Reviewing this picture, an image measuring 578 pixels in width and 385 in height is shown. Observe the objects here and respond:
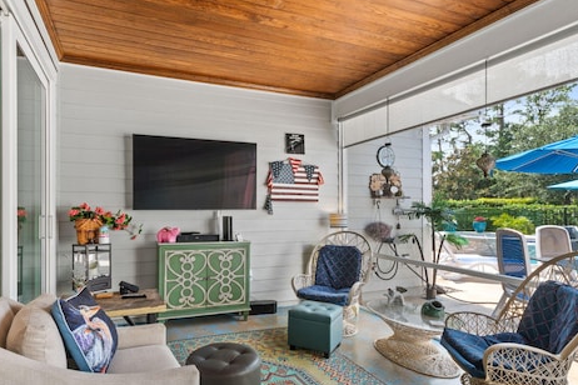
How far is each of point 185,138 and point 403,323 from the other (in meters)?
2.93

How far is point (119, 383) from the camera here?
1.47 meters

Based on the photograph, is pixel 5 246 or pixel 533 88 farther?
pixel 533 88

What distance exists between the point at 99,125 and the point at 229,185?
161cm

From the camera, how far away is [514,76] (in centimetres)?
310

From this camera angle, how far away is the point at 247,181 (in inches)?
176

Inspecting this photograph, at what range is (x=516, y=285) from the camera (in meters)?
3.08

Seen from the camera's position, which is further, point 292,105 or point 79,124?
point 292,105

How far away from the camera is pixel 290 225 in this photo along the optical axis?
4785mm

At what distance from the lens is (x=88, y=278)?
3.29 m

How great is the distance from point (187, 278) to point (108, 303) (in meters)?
0.90

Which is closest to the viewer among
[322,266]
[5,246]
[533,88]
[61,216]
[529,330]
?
[5,246]

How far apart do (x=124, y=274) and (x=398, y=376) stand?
9.35 feet

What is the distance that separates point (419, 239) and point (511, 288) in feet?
7.06

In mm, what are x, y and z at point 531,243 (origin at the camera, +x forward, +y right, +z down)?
(4192, 2599, 547)

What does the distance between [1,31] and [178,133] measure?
225cm

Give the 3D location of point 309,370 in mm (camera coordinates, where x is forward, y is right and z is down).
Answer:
(2891, 149, 1406)

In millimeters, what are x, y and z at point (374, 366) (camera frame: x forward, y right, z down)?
(3034, 680, 1419)

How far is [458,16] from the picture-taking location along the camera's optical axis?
3047 millimetres

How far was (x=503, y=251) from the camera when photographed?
154 inches

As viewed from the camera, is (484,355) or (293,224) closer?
(484,355)

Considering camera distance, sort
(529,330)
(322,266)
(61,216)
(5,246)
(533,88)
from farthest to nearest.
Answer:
1. (322,266)
2. (61,216)
3. (533,88)
4. (529,330)
5. (5,246)

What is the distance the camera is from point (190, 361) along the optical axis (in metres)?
2.13
